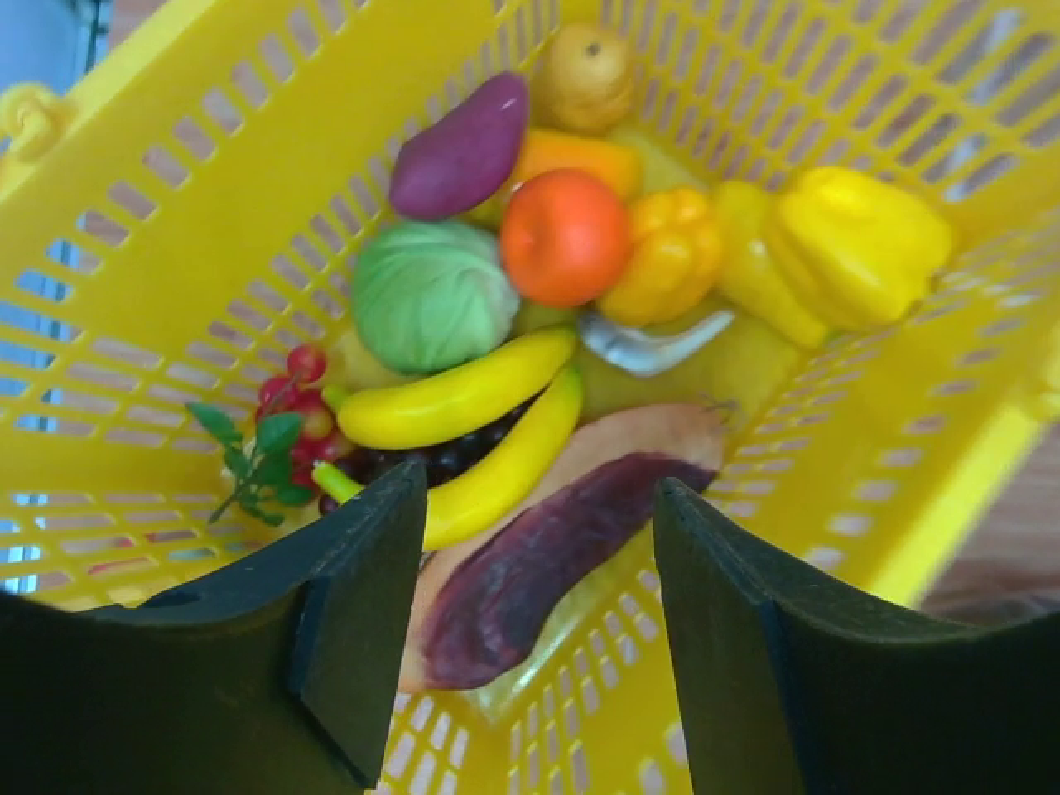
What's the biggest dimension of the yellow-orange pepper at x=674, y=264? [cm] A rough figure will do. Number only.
8
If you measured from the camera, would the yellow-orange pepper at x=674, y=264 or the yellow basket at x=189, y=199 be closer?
yellow basket
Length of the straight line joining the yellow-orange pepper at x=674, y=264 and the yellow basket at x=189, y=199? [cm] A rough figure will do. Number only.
24
